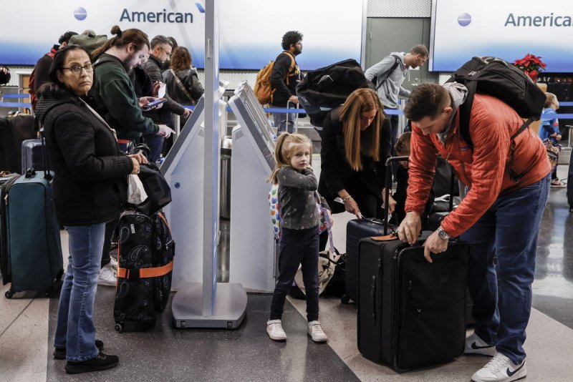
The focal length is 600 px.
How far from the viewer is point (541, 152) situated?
2.47 metres

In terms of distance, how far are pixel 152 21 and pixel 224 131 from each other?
22.4 ft

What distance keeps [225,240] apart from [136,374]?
2357 millimetres

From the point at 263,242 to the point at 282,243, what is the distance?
0.65 meters

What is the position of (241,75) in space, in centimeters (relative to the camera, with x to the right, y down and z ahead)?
(-90, -231, 1191)

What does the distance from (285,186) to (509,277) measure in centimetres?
110

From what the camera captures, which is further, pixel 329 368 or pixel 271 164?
pixel 271 164

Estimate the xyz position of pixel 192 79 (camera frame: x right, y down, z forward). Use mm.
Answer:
(-965, -1148, 6098)

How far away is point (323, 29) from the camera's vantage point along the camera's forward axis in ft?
38.5

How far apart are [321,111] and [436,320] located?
1675mm

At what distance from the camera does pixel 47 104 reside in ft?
8.43

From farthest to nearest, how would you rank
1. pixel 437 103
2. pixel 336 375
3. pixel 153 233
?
1. pixel 153 233
2. pixel 336 375
3. pixel 437 103

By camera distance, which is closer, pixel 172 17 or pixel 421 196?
pixel 421 196

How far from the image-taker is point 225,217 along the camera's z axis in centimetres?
570

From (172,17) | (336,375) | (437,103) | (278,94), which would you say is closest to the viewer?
(437,103)

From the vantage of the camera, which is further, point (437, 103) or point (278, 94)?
point (278, 94)

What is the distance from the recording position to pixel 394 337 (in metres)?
2.59

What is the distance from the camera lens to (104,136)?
254 cm

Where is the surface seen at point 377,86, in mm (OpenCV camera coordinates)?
(992, -1140, 6516)

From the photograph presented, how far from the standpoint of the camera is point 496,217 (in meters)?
2.58

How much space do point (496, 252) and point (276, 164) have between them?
1.12 metres

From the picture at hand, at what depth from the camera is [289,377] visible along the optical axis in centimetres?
261

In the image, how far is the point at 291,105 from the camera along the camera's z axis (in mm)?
8102
